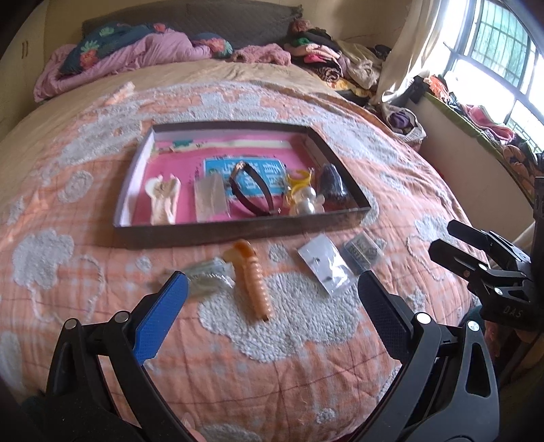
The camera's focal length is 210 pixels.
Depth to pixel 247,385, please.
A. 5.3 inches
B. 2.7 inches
A. 5.3 inches
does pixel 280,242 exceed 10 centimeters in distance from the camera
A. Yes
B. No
A. Yes
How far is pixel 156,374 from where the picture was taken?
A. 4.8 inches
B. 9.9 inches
A. 4.8 inches
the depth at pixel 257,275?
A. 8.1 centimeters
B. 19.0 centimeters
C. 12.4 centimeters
B. 19.0 centimeters
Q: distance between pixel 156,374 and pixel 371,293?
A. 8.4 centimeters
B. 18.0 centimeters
B. 18.0 centimeters
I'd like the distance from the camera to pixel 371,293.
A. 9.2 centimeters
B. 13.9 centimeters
A. 9.2 centimeters
